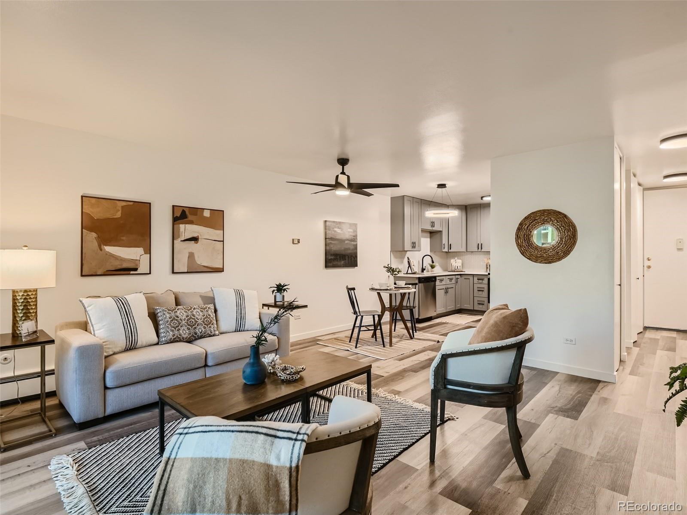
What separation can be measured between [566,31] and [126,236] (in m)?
4.15

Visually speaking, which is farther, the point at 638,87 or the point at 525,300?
the point at 525,300

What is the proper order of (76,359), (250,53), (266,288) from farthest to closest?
(266,288) > (76,359) > (250,53)

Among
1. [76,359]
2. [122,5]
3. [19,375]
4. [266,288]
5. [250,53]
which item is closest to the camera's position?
[122,5]

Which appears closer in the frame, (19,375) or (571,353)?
(19,375)

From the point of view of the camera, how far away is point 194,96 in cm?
287

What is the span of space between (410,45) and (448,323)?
5779mm

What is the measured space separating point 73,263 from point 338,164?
10.3ft

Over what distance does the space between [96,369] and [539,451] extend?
126 inches

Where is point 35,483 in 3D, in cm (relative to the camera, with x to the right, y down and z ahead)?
(-179, 131, 214)

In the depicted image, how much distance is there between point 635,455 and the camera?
7.86ft

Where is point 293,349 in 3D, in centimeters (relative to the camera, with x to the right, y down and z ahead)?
(-69, 128, 509)

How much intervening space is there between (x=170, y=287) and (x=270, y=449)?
151 inches

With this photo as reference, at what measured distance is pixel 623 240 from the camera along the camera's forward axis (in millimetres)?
4395

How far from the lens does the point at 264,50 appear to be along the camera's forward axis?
2240mm

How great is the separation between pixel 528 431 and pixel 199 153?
4353 mm

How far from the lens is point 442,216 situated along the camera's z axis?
728 cm

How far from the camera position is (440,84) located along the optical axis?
2.68 metres

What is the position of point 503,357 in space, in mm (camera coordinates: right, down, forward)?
(970, 604, 2225)

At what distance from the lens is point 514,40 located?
6.98 ft

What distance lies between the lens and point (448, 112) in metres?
3.20

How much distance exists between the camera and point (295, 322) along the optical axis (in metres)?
5.63

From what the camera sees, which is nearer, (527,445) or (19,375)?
(527,445)
